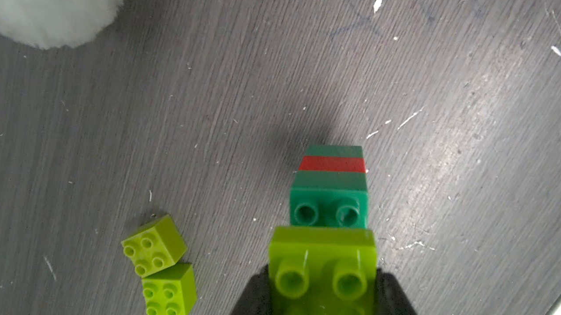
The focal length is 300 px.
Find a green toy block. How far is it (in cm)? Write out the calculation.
Location: (155, 246)
Edge pixels: (142, 226), (164, 267)
Size in pixels = √((164 − 142)² + (267 − 226)²) = 47 px
True size ≈ 3.3 cm
Distance = focal length × true size / size in pixels = 300 × 3.3 / 47 = 21.1 cm
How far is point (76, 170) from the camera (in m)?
0.233
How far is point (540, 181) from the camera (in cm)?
20.3
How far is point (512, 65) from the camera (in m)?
0.189
